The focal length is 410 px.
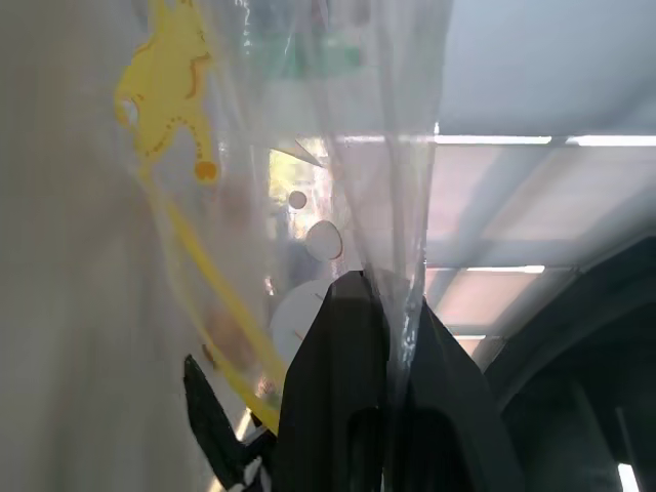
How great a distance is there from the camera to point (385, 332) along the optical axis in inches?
2.79

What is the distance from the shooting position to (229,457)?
0.204 metres

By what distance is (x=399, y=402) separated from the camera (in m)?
0.065

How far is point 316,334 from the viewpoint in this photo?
0.228 feet

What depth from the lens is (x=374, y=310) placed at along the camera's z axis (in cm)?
7.3

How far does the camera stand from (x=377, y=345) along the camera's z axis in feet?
0.226

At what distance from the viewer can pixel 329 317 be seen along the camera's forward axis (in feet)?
0.236

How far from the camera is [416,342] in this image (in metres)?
0.065

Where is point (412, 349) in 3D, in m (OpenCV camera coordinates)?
(0.014, 0.016, 0.066)

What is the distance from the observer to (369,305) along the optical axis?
0.074 m
